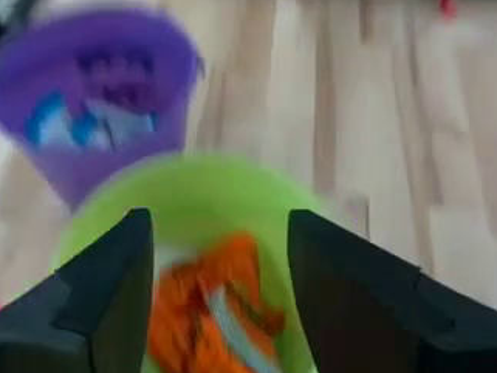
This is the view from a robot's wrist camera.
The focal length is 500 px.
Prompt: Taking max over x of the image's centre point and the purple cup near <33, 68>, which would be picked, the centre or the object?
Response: the centre

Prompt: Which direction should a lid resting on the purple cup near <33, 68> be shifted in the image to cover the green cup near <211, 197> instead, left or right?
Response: right

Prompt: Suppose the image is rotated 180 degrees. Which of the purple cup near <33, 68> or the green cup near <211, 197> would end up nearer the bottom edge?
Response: the purple cup

